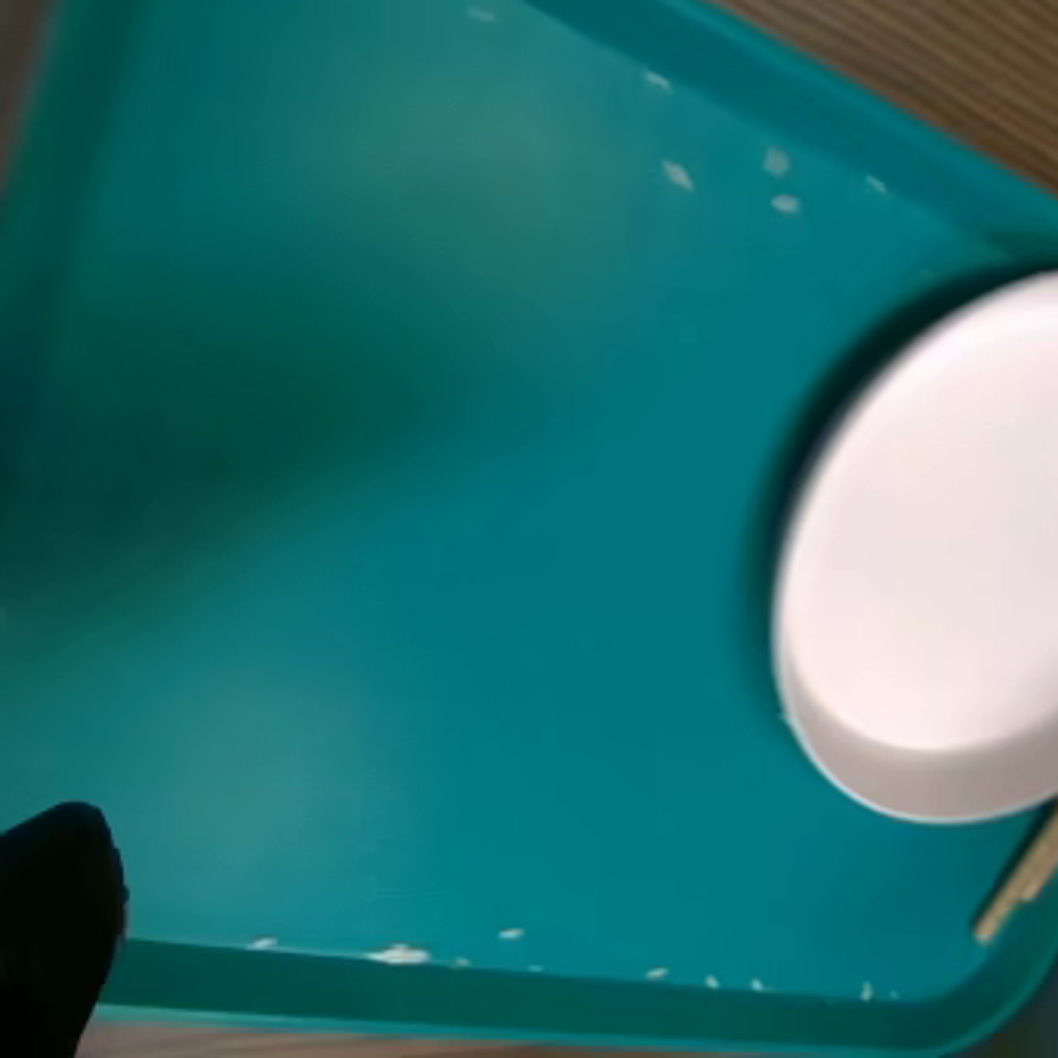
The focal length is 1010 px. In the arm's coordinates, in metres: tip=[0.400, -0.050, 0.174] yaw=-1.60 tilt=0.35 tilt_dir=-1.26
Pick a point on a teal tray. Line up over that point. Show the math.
Teal tray: pixel (430, 331)
Spot straight below the gripper: (371, 412)
Offset right in the image ≈ 0.016 m
Offset up in the image ≈ 0.019 m
Image right, in the arm's axes = (cos(yaw), sin(yaw)) = (cos(-1.60), sin(-1.60)) = (-0.029, -1.000)
Image up, in the arm's axes = (-sin(yaw), cos(yaw)) = (1.000, -0.029)
Move = offset right × image right + offset up × image up = 0.016 × (-0.029, -1.000) + 0.019 × (1.000, -0.029) = (0.019, -0.017) m
New position = tip + move = (0.400, -0.050) + (0.019, -0.017) = (0.419, -0.067) m
Distance to move = √(0.019² + (-0.017)²) = 0.025 m
Already lined up (within 0.02 m)? 0.025 ≥ 0.02, so no
